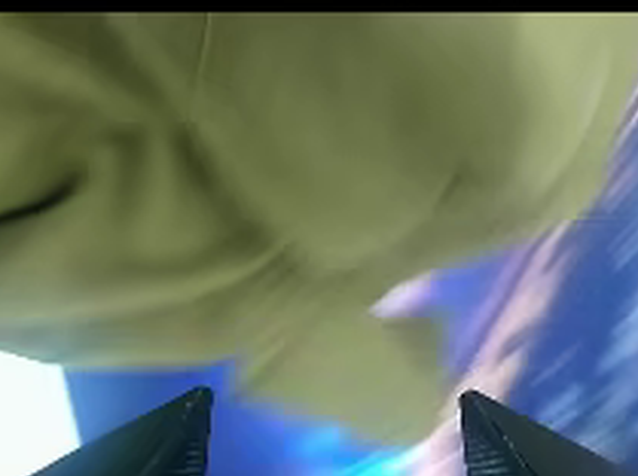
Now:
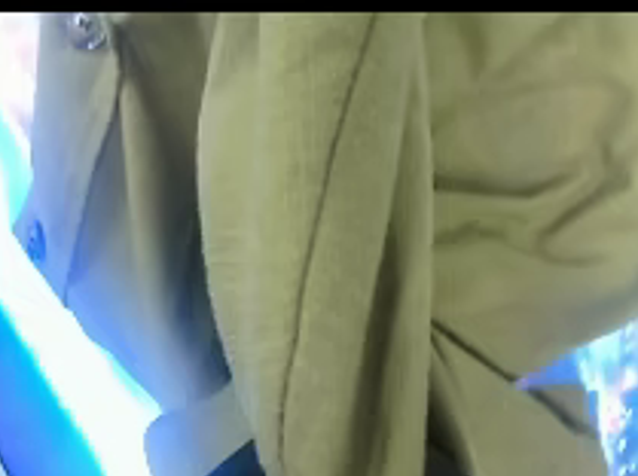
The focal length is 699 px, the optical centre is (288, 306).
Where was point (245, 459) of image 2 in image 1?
on the gripper
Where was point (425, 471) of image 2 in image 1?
on the gripper
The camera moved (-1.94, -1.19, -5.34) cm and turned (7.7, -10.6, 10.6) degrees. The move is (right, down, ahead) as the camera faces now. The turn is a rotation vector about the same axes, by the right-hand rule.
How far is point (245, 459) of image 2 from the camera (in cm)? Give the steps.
Match in image 1: it moves with the camera, so can't triangulate
Depth by eye ≈ 12.3 cm
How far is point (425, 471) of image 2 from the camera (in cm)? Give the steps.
Match in image 1: it moves with the camera, so can't triangulate
Depth by eye ≈ 11.8 cm
